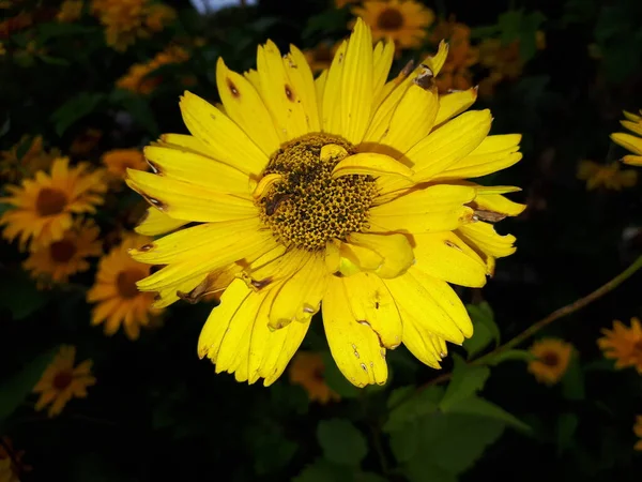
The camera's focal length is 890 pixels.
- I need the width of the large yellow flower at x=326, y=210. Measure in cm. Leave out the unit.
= 6.8
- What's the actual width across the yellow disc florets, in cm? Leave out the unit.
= 2.1
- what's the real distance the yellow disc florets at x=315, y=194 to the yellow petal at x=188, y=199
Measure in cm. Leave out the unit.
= 2.2
